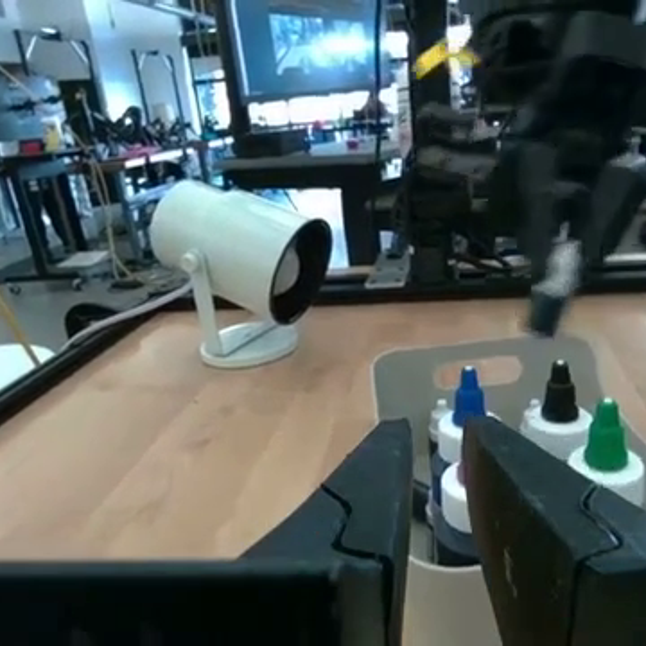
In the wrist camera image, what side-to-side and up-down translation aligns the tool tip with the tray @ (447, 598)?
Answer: right 1.5 cm, down 10.9 cm
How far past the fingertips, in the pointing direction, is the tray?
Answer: 6.9 cm
